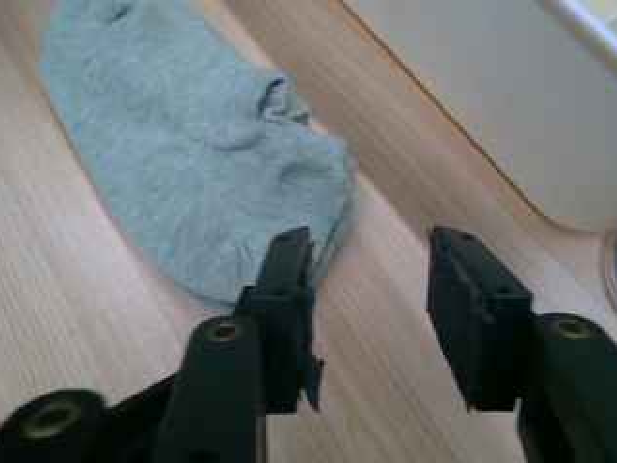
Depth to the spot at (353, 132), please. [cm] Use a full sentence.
The distance between the lens and the spot at (353, 132) is 17.3 cm.
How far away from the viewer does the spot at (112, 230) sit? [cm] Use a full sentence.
In camera coordinates, the spot at (112, 230) has a depth of 16.7 cm.
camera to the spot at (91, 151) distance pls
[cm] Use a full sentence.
The camera is separated from the spot at (91, 151) by 16.7 cm.
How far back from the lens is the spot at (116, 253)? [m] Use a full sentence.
The depth of the spot at (116, 253) is 0.164 m.
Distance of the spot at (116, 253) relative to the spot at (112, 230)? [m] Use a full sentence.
The actual distance between the spot at (112, 230) and the spot at (116, 253) is close to 0.010 m.
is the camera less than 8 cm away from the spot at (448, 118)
No.
